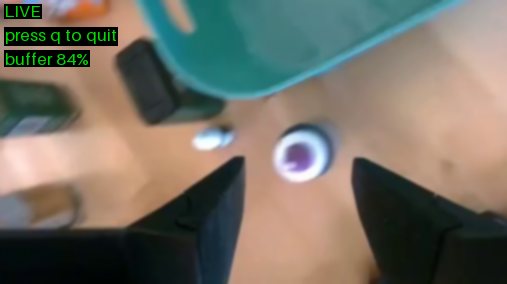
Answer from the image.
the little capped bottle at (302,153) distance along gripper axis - 4.3 centimetres
